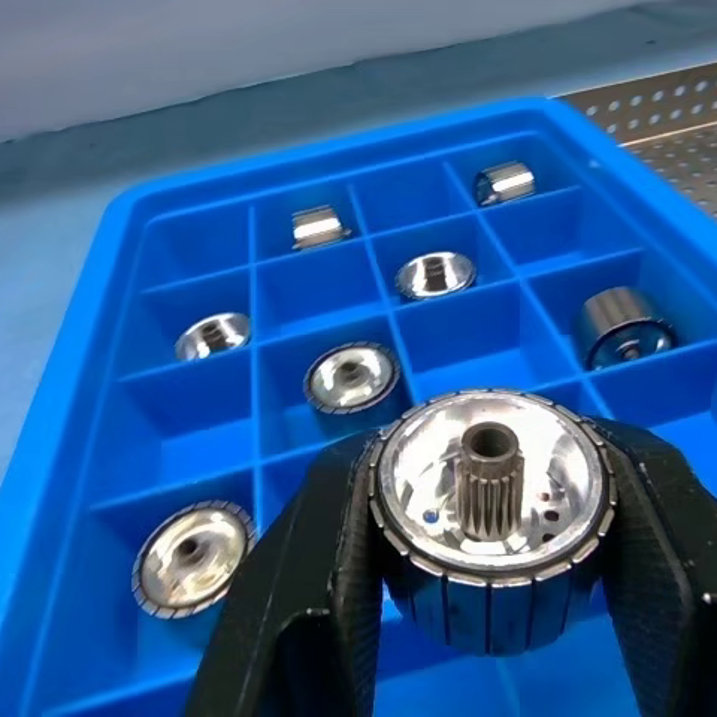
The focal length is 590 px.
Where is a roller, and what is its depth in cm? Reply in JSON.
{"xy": [487, 517], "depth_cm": 7.9}
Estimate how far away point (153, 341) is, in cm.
23.5
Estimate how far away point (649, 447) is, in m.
0.08
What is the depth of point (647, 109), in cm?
36.6
